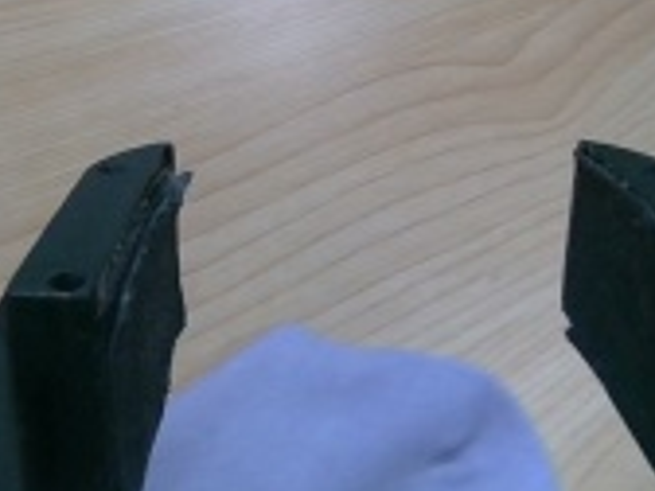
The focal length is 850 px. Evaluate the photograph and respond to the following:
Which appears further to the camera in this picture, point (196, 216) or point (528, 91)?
point (528, 91)

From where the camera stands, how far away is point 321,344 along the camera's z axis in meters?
0.192

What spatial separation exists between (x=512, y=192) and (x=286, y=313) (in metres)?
0.074

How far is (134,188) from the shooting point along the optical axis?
8.9cm

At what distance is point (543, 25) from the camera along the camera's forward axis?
10.92 inches

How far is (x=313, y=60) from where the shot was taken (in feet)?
0.843

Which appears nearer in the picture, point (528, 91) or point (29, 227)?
point (29, 227)

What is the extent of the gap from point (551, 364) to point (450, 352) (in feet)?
0.078

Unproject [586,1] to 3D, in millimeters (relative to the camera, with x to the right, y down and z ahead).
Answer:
(88, -83, 287)

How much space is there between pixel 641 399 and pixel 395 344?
0.118 meters

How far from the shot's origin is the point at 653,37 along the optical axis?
0.279 m

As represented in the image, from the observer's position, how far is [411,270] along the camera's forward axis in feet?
0.707

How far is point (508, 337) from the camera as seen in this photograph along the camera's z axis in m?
0.208

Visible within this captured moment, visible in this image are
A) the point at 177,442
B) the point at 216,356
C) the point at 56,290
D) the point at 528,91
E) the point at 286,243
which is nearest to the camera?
the point at 56,290

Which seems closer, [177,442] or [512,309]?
[177,442]

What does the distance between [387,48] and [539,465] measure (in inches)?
5.37

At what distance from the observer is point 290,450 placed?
0.177m

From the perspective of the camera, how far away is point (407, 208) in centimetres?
22.7

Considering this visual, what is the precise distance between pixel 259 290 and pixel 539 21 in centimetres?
14.0

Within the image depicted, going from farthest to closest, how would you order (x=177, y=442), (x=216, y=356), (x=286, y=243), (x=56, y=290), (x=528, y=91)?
(x=528, y=91) → (x=286, y=243) → (x=216, y=356) → (x=177, y=442) → (x=56, y=290)

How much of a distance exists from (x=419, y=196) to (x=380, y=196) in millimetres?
11

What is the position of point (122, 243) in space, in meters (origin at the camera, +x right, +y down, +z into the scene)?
(-0.020, 0.000, 0.081)

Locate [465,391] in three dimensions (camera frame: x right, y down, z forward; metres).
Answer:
(0.030, 0.032, 0.192)
